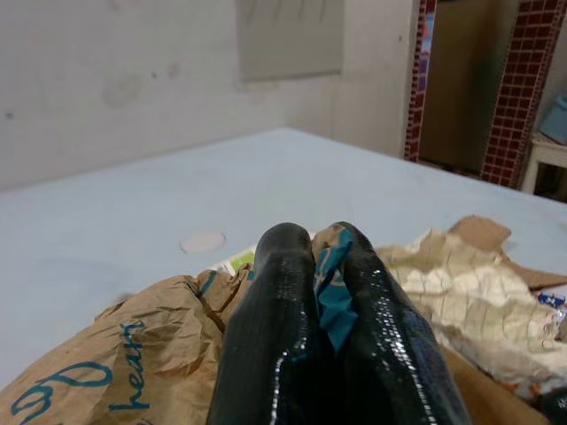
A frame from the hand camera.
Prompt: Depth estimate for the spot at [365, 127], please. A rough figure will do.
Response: Approx. 1.05 metres.

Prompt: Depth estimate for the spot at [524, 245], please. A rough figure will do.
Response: Approx. 0.35 metres.

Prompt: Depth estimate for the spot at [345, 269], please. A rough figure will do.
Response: Approx. 0.07 metres.

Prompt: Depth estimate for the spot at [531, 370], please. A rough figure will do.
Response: Approx. 0.16 metres.

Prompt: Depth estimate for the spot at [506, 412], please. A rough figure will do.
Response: Approx. 0.16 metres.

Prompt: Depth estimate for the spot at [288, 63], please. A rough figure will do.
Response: Approx. 0.86 metres.

